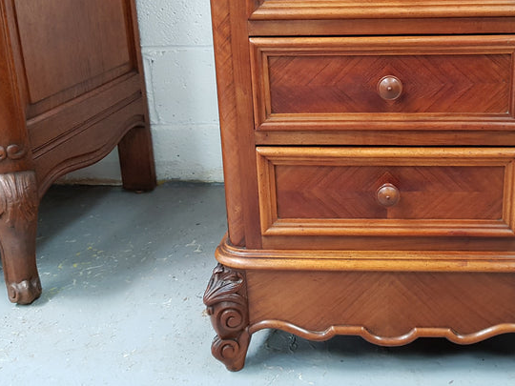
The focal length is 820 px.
The base molding seen at (393,307) sits 112.3 cm from the camera.
The carved scroll foot seen at (229,315) sits 112.0 cm from the camera.
The bottom drawer seen at (390,191) sits 108.5 cm from the camera.
The spot at pixel (247,258) sits 111.7 cm from the camera.
The spot at pixel (287,263) sits 110.9 cm from the camera.
The spot at pixel (282,296) sits 112.7 cm from the camera.
From the carved scroll foot seen at (229,315) to the bottom drawer seen at (390,191) it is 28.1 cm.
